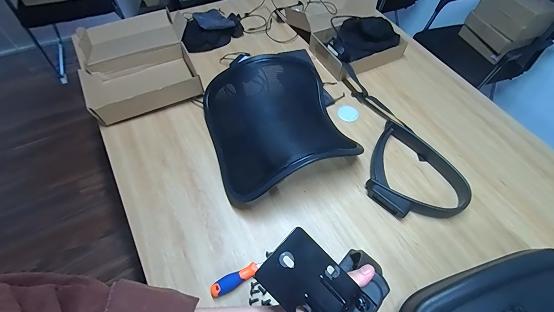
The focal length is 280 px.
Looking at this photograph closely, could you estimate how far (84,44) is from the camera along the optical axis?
993 millimetres

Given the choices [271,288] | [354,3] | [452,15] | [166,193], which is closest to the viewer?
[271,288]

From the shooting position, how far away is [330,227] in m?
0.695

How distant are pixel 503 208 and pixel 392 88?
1.717 ft

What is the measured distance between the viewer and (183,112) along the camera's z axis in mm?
907

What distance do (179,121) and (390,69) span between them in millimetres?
797

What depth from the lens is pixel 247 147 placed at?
79.5 cm

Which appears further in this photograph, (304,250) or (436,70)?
(436,70)

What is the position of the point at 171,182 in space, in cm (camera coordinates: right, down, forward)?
(-28.8, 7.3, 77.7)

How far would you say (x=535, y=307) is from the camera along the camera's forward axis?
51.8 centimetres

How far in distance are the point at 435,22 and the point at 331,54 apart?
3.984 feet

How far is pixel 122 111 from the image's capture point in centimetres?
86.2

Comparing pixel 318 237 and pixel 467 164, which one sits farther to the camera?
pixel 467 164

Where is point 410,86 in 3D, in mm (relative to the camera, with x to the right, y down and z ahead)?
(499, -257, 1011)

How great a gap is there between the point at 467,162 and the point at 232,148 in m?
0.719

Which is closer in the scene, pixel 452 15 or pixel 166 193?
pixel 166 193

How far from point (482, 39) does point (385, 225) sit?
155.8 cm

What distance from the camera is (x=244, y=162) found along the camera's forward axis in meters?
0.770

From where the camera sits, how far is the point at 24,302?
293mm

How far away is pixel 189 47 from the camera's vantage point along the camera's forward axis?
1.061 metres

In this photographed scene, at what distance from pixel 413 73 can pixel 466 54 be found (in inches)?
40.90

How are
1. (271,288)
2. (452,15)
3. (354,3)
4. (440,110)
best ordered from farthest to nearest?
(452,15), (354,3), (440,110), (271,288)

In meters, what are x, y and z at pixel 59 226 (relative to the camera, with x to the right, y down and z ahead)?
(-1.144, 0.374, 1.520)
